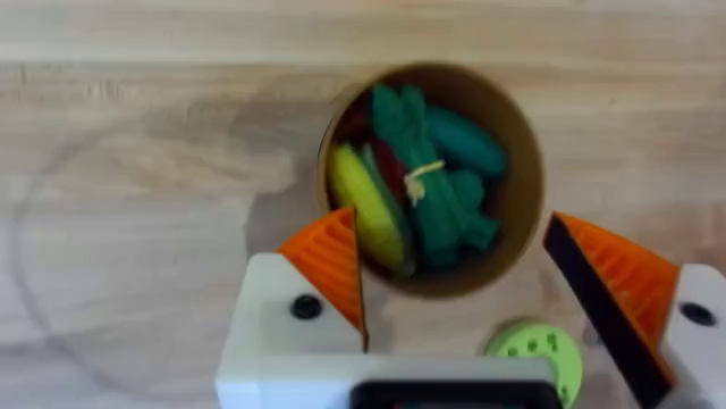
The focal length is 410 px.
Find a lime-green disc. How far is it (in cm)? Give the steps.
Pixel: (530, 340)
Edge pixels: (505, 329), (581, 381)
Span in pixels = sqrt((581 - 505)^2 + (381 - 329)^2) = 92 px
True span: about 8.2 cm
Depth = focal length * true span / span in pixels = 410 * 8.2 / 92 = 36.5 cm
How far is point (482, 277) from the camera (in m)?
0.25
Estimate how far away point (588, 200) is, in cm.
37.8
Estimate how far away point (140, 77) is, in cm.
28.4
